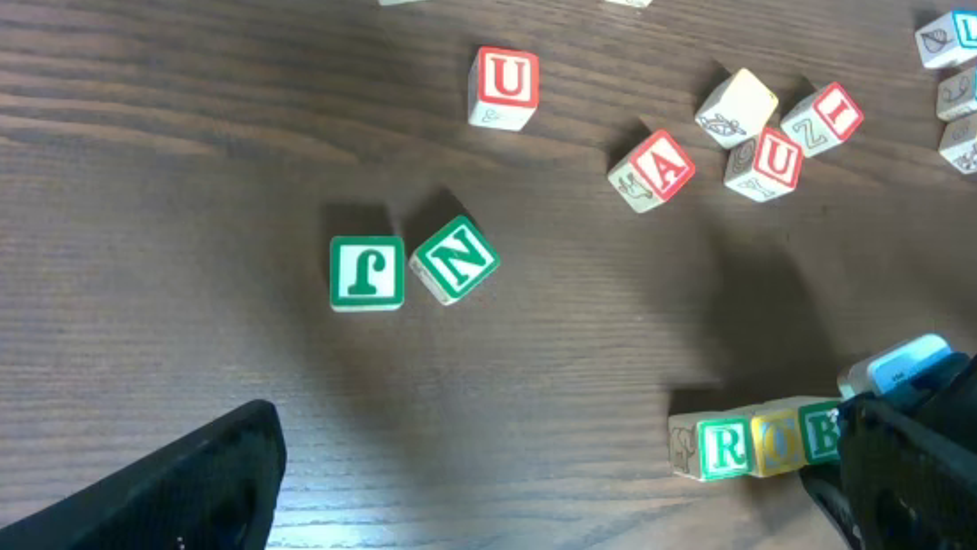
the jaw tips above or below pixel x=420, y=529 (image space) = above
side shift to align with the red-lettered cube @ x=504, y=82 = 0.026 m to the left
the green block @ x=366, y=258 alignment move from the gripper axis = 0.082 m to the left; 0.048 m down
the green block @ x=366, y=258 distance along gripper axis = 0.147 m
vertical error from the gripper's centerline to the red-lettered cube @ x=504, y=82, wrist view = 0.013 m up
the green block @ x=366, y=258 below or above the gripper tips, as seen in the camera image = above
